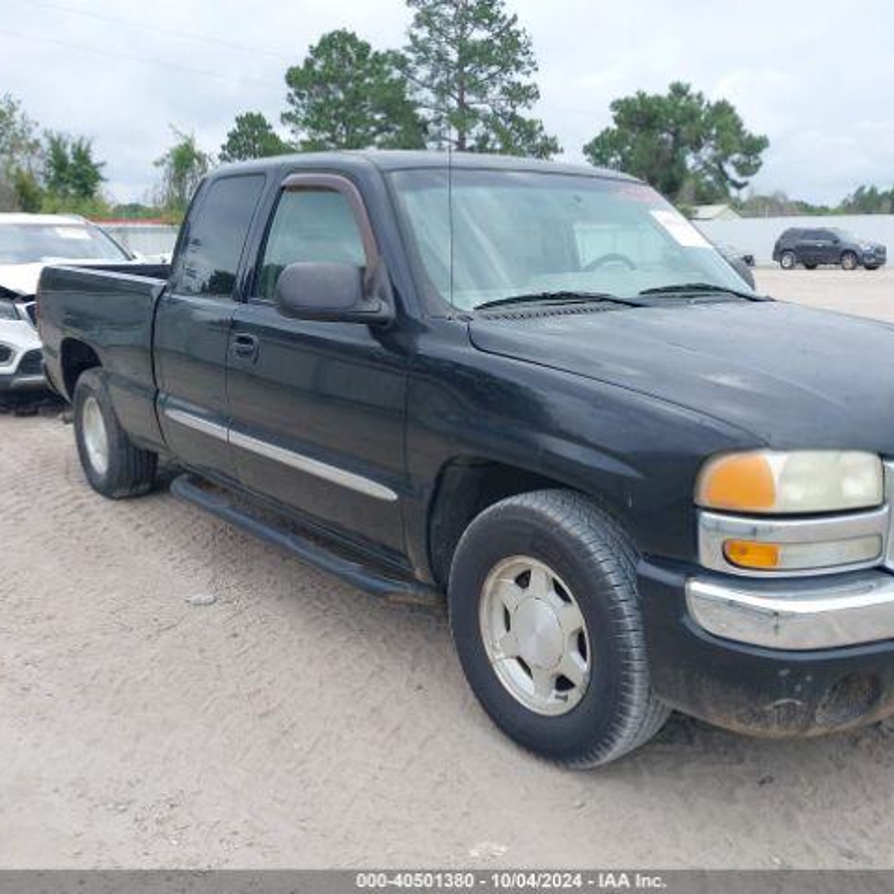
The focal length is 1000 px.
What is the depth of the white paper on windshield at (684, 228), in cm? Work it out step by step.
Edge pixels: (654, 209), (702, 248)
Real size ≈ 26.6 cm
Size in pixels = √((702 - 654)² + (248 - 209)²) = 62 px
Distance = focal length · real size / size in pixels = 1000 · 26.6 / 62 = 429.0 cm
